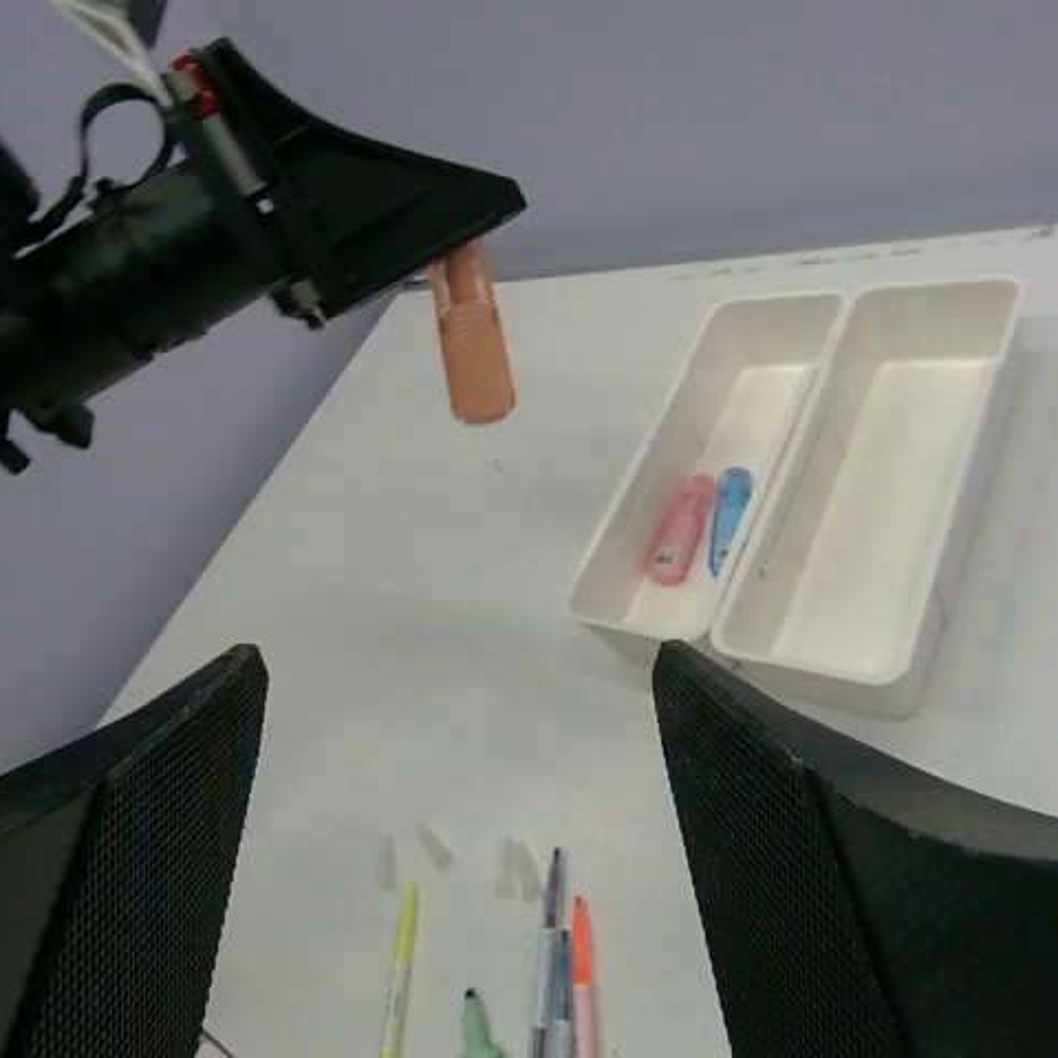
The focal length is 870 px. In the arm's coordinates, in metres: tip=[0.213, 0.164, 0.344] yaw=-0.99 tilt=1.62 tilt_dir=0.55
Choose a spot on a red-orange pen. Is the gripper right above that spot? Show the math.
Red-orange pen: pixel (585, 964)
Spot straight below the gripper: (880, 1053)
Error right in the picture ≈ -0.129 m
Error up in the picture ≈ 0.055 m
Picture right, in the arm's axes = (cos(yaw), sin(yaw)) = (cos(-0.99), sin(-0.99)) = (0.549, -0.836)
Picture up, in the arm's axes = (-sin(yaw), cos(yaw)) = (0.836, 0.549)
Move = error right × picture right + error up × picture up = -0.129 × (0.549, -0.836) + 0.055 × (0.836, 0.549) = (-0.025, 0.138) m
Target = tip + move = (0.213, 0.164) + (-0.025, 0.138) = (0.188, 0.302) m
Distance to move = √((-0.025)² + 0.138²) = 0.140 m
Lined up (within 0.02 m)? 0.140 ≥ 0.02, so no
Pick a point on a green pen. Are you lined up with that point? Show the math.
Green pen: pixel (477, 1023)
Spot straight below the gripper: (880, 1053)
Error right in the picture ≈ -0.191 m
Error up in the picture ≈ 0.035 m
Picture right, in the arm's axes = (cos(yaw), sin(yaw)) = (cos(-0.99), sin(-0.99)) = (0.549, -0.836)
Picture up, in the arm's axes = (-sin(yaw), cos(yaw)) = (0.836, 0.549)
Move = error right × picture right + error up × picture up = -0.191 × (0.549, -0.836) + 0.035 × (0.836, 0.549) = (-0.076, 0.179) m
Target = tip + move = (0.213, 0.164) + (-0.076, 0.179) = (0.137, 0.343) m
Distance to move = √((-0.076)² + 0.179²) = 0.194 m
Lined up (within 0.02 m)? 0.194 ≥ 0.02, so no
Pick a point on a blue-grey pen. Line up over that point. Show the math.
Blue-grey pen: pixel (554, 871)
Spot straight below the gripper: (880, 1053)
Error right in the picture ≈ -0.142 m
Error up in the picture ≈ 0.105 m
Picture right, in the arm's axes = (cos(yaw), sin(yaw)) = (cos(-0.99), sin(-0.99)) = (0.549, -0.836)
Picture up, in the arm's axes = (-sin(yaw), cos(yaw)) = (0.836, 0.549)
Move = error right × picture right + error up × picture up = -0.142 × (0.549, -0.836) + 0.105 × (0.836, 0.549) = (0.010, 0.176) m
Target = tip + move = (0.213, 0.164) + (0.010, 0.176) = (0.223, 0.340) m
Distance to move = √(0.010² + 0.176²) = 0.176 m
Lined up before the move (within 0.02 m)? 0.176 ≥ 0.02, so no
